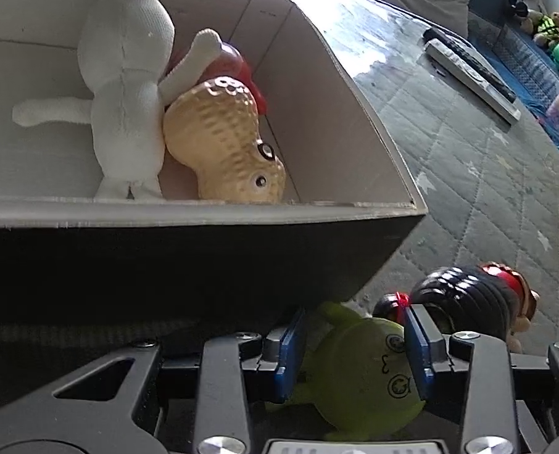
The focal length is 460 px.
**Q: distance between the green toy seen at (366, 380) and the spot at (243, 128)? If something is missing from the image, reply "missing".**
~11.3 cm

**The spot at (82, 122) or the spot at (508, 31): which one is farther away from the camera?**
the spot at (508, 31)

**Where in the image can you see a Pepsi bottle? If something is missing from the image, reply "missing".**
missing

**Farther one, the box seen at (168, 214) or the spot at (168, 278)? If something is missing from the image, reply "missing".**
the spot at (168, 278)

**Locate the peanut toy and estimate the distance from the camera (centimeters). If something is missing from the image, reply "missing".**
(224, 143), 19.0 cm

